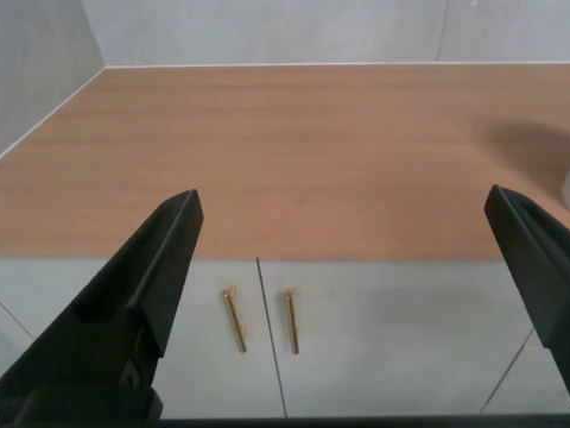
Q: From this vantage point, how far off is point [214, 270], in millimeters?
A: 483
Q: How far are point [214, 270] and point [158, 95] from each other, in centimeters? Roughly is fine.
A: 48
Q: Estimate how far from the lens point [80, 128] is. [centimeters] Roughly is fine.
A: 70
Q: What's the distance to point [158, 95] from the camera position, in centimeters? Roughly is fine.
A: 80
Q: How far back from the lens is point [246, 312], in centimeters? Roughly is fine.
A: 56
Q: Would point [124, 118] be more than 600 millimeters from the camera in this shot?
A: yes
